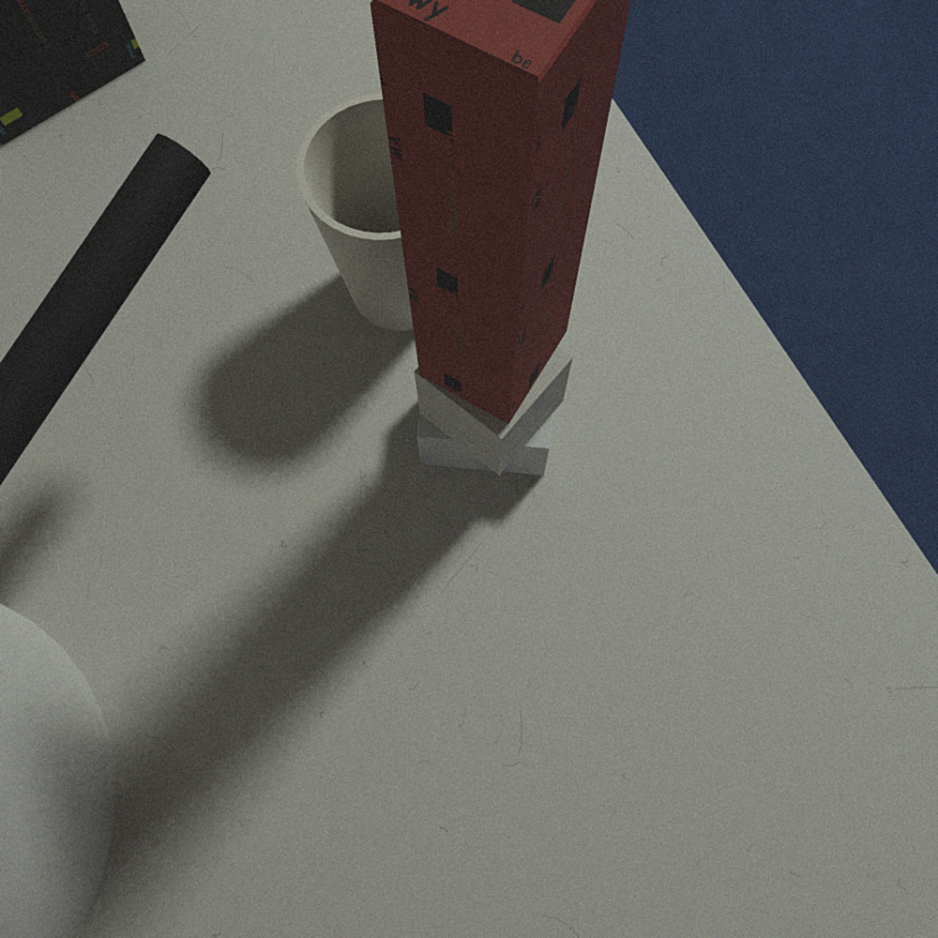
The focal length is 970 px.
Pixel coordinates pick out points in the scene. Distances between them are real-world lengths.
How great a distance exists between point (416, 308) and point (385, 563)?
0.485ft

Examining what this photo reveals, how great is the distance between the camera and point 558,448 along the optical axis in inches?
17.64

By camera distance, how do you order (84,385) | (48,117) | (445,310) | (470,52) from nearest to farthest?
1. (470,52)
2. (445,310)
3. (84,385)
4. (48,117)

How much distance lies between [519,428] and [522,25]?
0.198 metres

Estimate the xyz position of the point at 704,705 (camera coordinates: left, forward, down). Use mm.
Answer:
(-100, 410, 100)

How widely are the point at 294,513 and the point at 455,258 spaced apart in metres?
0.198

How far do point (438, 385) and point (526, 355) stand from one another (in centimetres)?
5.3

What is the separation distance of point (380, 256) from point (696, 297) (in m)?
0.169

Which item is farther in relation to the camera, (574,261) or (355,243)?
(355,243)

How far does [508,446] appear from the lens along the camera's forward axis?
0.384 m

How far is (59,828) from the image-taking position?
342 millimetres

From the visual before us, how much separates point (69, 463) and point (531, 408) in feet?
0.727

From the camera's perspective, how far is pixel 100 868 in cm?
38.7

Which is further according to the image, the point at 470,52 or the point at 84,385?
the point at 84,385

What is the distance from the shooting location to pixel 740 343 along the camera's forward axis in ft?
1.524

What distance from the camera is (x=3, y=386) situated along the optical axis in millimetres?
322

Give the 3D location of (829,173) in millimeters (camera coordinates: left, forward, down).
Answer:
(-247, 666, -202)

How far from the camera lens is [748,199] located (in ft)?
2.548

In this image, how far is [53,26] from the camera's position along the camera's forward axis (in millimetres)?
469

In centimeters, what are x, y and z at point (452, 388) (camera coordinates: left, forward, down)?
(0.6, 36.6, -3.0)

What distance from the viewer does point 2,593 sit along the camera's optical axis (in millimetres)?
428

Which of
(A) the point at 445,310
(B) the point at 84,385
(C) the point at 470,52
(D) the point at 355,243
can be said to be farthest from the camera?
(B) the point at 84,385

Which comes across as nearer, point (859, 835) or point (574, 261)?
point (574, 261)
